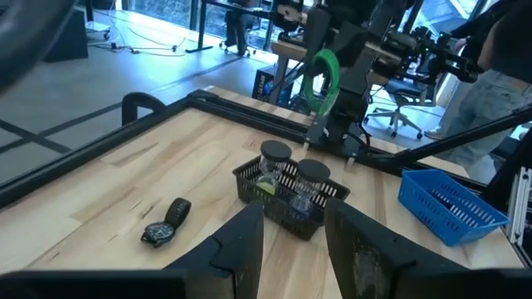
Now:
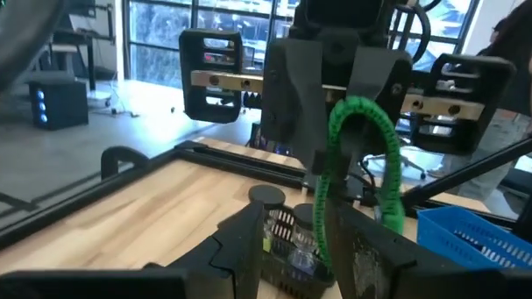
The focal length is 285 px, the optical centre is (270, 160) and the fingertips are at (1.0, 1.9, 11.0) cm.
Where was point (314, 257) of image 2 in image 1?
[310, 203]
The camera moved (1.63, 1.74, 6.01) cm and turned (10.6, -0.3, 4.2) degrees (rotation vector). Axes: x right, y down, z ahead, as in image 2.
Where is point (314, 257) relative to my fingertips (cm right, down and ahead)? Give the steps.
Same point in image 1: (310, 203)
Lens distortion: small
Corrected for the turn = (310, 203) rotated by (-10.6, 0.3, -4.2) degrees = (319, 256)
Parallax in x = 319 − 314 = 5 px, too small to triangulate
Depth ≈ 34.0 cm
Right of the camera = (x − centre x) × depth ÷ focal length = (314 − 270) × 34.0 ÷ 285 = 5.2 cm
Down from the camera = (y − centre y) × depth ÷ focal length = (257 − 160) × 34.0 ÷ 285 = 11.6 cm
From the fingertips = (right, down, depth) − fingertips = (5.2, 11.6, 34.0) − (1.0, 1.9, 11.0) = (4.2, 9.7, 23.0) cm
Between the fingers? no
